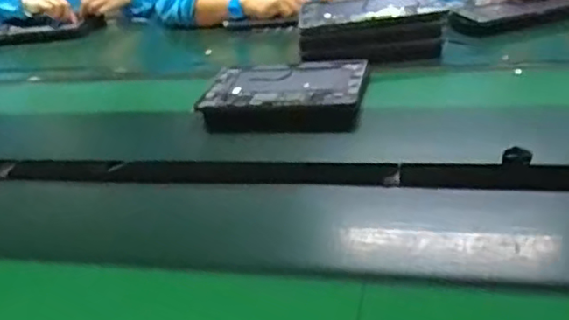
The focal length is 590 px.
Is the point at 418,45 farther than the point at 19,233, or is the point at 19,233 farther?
the point at 19,233

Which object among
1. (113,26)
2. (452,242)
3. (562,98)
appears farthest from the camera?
(113,26)

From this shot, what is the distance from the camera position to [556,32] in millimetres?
1115

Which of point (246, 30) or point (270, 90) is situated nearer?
point (270, 90)

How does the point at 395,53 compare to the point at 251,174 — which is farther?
the point at 395,53

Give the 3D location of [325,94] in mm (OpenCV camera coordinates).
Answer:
(61, -98, 889)

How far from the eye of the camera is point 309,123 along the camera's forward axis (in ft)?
2.990

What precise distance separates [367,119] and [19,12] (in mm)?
927

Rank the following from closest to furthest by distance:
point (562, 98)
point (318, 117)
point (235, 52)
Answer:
point (318, 117) < point (562, 98) < point (235, 52)

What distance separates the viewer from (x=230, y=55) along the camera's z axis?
1327mm

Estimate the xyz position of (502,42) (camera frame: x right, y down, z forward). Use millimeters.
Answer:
(402, -217, 1090)

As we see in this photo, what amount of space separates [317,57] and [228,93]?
0.177 m

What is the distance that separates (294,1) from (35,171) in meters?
0.648

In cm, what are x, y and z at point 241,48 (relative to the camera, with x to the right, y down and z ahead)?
(-9.6, -24.7, 131.3)

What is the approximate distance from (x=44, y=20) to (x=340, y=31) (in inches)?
32.17

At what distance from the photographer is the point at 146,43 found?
1.459 metres

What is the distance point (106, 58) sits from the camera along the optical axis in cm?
150.5

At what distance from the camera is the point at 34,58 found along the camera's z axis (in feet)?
4.692

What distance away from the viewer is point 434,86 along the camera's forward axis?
1011 mm

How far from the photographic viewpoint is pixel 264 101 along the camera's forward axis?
89.6 centimetres

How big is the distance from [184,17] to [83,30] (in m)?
0.290

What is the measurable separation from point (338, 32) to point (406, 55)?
0.402ft

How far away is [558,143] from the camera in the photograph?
998 mm
